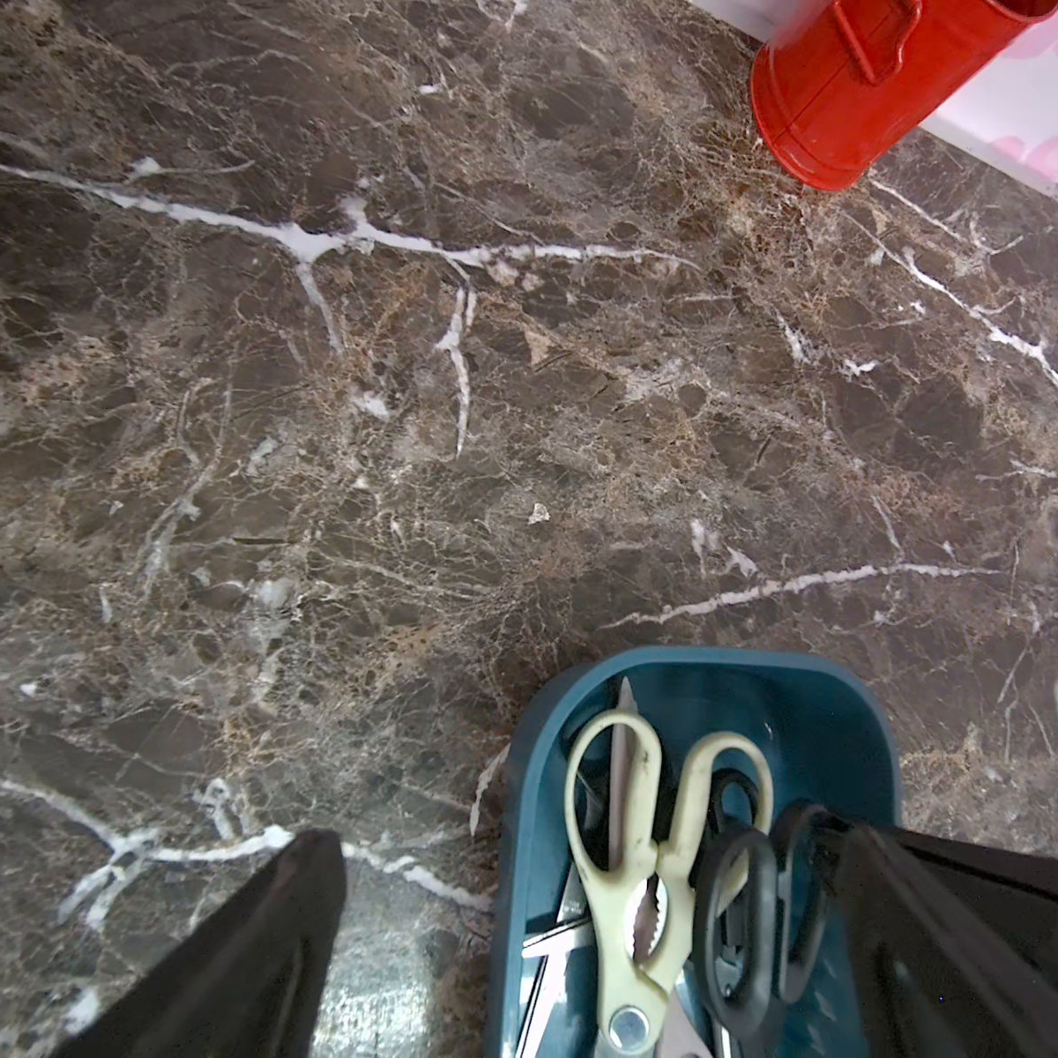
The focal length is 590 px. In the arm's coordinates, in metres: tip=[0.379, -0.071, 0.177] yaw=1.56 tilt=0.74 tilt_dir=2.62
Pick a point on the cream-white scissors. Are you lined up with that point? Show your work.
Cream-white scissors: at (635, 982)
Spot straight below the gripper: (426, 723)
Error right in the image: about 0.080 m
Error up in the image: about -0.092 m
Image right, in the arm's axes = (cos(yaw), sin(yaw)) = (cos(1.56), sin(1.56)) = (0.011, 1.000)
Image up, in the arm's axes = (-sin(yaw), cos(yaw)) = (-1.000, 0.011)
Move = error right * image right + error up * image up = 0.080 * (0.011, 1.000) + (-0.092) * (-1.000, 0.011) = (0.093, 0.079) m
Goal = tip + move = (0.379, -0.071) + (0.093, 0.079) = (0.472, 0.008) m
Distance to move = sqrt(0.093^2 + 0.079^2) = 0.122 m
Lined up (within 0.02 m)? 0.122 >= 0.02, so no
